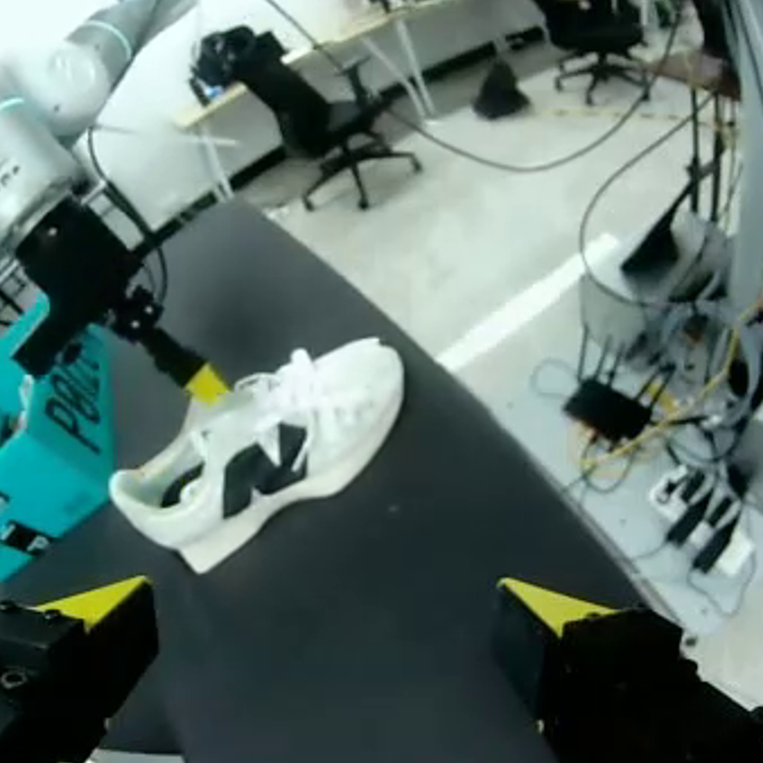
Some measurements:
- Horizontal direction for moving the shoebox at pixel column 25, row 454 to the shoe at pixel column 303, row 427? (left/right)
1) right
2) left
- 1
- Robot gripper fingers open to 68 mm: is the shoe at pixel column 303, row 427 too wide to fit between them?
1) No
2) Yes
- 2
